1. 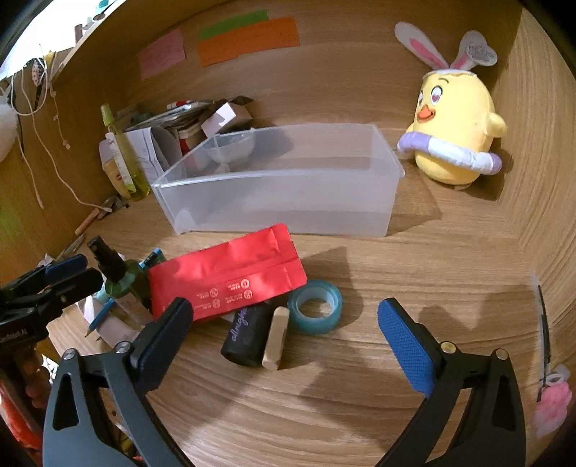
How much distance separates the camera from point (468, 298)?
0.138 m from the camera.
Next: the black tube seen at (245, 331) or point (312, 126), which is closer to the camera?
It's the black tube seen at (245, 331).
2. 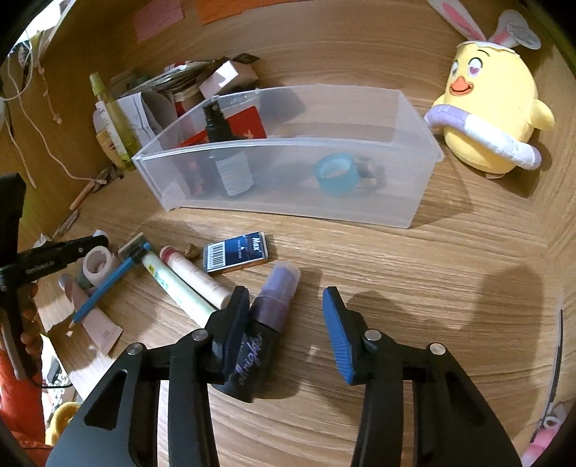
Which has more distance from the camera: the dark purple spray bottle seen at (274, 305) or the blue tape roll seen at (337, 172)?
The blue tape roll is more distant.
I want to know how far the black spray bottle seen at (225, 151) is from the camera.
I'd estimate 0.147 m.
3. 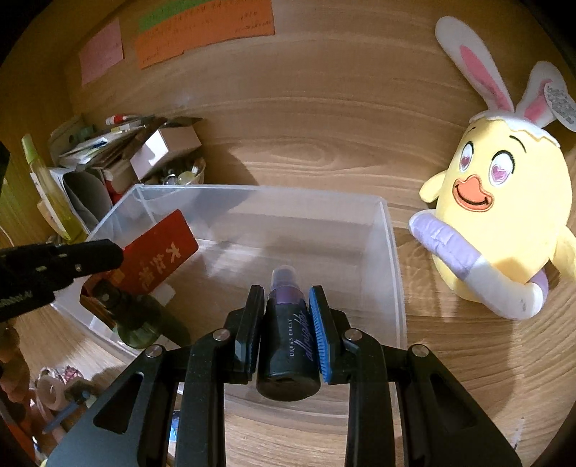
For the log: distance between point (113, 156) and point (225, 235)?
Just about 0.187 m.
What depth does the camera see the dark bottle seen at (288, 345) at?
Its depth is about 0.081 m.
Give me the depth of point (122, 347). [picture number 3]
0.154 m or so.
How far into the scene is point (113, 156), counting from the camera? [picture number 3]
It's roughly 0.208 m from the lens.
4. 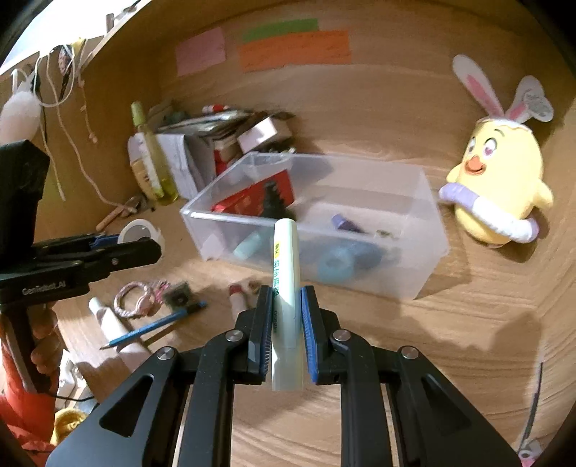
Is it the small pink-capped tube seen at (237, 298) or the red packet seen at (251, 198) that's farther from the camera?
The red packet is deeper.
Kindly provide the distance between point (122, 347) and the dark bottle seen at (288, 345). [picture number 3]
About 0.186 m, straight-line.
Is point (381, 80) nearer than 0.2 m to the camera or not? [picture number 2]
no
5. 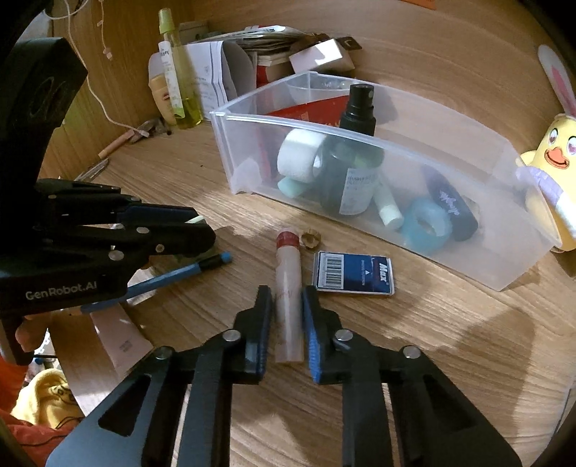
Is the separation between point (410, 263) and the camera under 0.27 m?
yes
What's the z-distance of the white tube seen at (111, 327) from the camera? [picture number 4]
The depth is 0.183 m.
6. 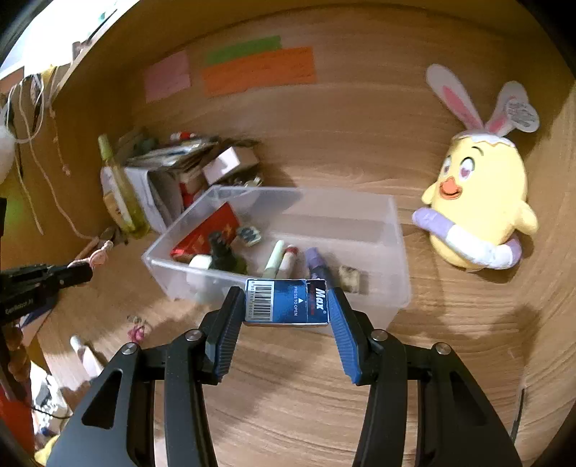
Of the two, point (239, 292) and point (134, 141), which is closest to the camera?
Point (239, 292) is nearer the lens.
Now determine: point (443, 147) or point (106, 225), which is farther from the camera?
I think point (106, 225).
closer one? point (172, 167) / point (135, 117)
Point (172, 167) is nearer the lens.
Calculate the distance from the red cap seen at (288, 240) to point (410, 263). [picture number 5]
Looks like 0.089 m.
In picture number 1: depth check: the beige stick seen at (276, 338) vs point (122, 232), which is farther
Point (122, 232) is further away.
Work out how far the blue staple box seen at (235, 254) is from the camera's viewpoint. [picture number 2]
0.169 m or so.
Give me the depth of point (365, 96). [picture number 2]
About 0.213 m from the camera.
